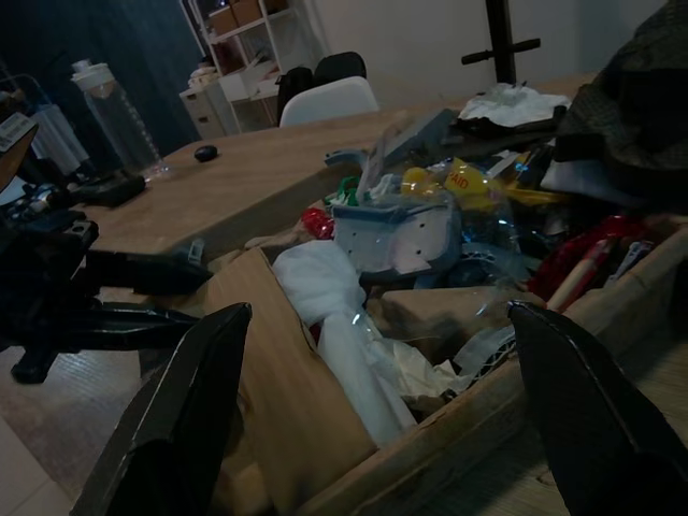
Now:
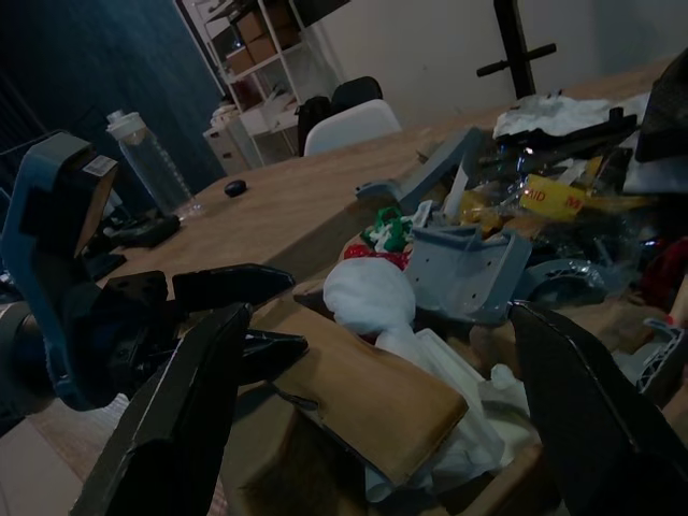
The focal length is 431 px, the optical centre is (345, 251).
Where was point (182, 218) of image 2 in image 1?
[148, 179]
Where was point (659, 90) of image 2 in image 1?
[582, 96]
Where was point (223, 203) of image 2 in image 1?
[192, 168]
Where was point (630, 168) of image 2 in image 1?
[551, 166]
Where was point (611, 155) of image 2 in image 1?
[536, 151]
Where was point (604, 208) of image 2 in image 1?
[521, 200]
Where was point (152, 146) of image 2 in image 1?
[120, 102]
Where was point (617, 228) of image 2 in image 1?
[531, 220]
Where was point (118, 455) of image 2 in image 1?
on the gripper
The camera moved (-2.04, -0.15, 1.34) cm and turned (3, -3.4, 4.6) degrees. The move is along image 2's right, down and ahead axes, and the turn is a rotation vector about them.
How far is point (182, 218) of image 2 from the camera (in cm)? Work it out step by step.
In image 1: (148, 179)
Lens distortion: small
With the camera's turn undone = (148, 179) rotated by (-3, 3.4, -4.6) degrees = (175, 218)
Parallax in x = 175 - 182 = -7 px, too small to triangulate
Estimated depth ≈ 88.9 cm
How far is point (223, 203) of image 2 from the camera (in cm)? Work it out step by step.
In image 1: (192, 168)
Lens distortion: small
With the camera's turn undone = (192, 168) rotated by (-3, 3.4, -4.6) degrees = (216, 204)
Parallax in x = 216 - 223 = -7 px, too small to triangulate
Estimated depth ≈ 83.9 cm
